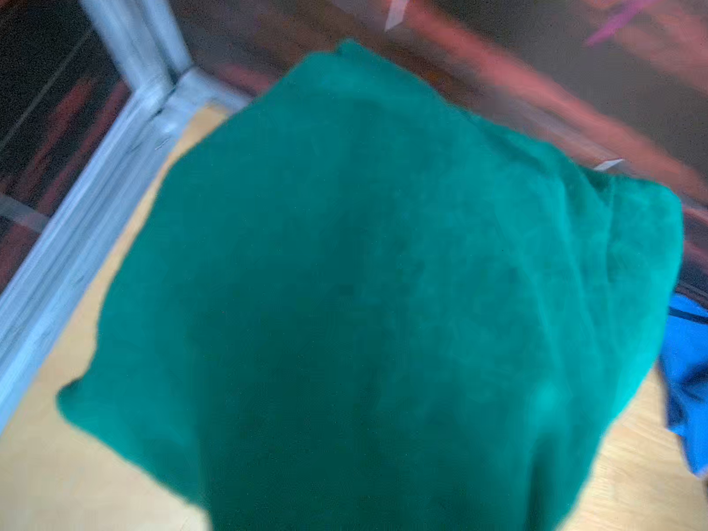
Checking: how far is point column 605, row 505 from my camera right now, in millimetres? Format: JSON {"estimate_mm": 345}
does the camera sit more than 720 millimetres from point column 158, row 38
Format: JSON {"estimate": false}
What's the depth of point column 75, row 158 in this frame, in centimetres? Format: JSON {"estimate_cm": 31.7}
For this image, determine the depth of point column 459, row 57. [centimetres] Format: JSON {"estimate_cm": 22.4}
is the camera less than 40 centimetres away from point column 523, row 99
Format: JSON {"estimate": true}
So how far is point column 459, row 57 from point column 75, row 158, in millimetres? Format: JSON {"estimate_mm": 365}
